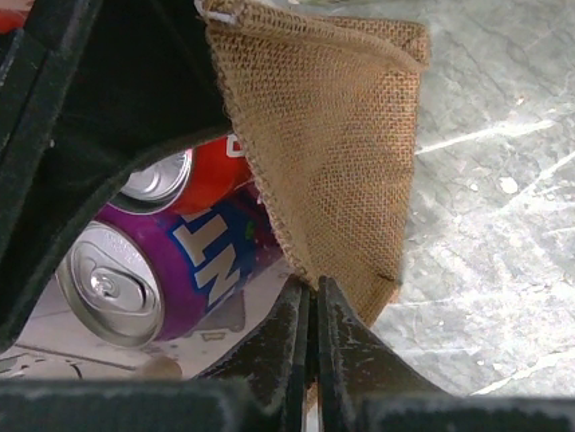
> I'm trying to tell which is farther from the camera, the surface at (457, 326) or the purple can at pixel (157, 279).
The surface at (457, 326)
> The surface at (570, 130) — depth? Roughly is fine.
22 cm
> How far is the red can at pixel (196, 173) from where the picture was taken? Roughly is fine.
17 cm
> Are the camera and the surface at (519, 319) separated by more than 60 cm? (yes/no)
No
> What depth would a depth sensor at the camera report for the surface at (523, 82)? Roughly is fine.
22 cm
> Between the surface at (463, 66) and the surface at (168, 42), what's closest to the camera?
The surface at (168, 42)
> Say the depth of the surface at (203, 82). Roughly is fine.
14 cm
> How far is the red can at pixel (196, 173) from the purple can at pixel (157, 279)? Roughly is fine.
5 cm
